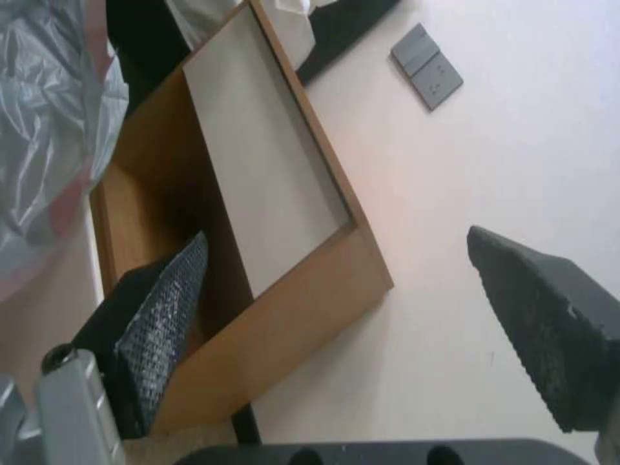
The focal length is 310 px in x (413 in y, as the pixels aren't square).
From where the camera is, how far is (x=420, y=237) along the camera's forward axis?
0.674m

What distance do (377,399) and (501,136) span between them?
1.621ft

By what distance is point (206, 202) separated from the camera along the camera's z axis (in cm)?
83.7

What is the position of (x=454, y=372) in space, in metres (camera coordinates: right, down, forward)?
(0.278, 0.204, 0.594)

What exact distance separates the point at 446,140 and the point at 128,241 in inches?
26.83

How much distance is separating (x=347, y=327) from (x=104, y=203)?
51.2cm

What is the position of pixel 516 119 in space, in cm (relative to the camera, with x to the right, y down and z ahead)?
(44.5, -18.1, 66.3)

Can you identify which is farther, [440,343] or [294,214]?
[440,343]

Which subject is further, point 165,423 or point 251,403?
point 251,403

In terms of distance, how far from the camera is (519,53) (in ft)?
2.270

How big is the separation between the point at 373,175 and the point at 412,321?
0.266m

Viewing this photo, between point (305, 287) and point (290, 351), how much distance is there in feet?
0.675

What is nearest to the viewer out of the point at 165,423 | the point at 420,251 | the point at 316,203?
the point at 316,203

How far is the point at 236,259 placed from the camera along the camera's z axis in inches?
30.45

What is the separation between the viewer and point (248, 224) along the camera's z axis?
0.439m

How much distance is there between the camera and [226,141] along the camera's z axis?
49.1cm

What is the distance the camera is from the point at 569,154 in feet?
2.015

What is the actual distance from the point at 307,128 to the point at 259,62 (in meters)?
0.140

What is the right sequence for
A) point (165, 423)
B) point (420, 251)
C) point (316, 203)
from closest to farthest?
point (316, 203) < point (165, 423) < point (420, 251)

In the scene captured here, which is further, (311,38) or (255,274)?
(311,38)

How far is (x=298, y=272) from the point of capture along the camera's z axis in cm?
39.6

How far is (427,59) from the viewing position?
0.759 m

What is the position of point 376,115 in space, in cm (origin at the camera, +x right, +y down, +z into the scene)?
(16.6, -21.7, 77.5)
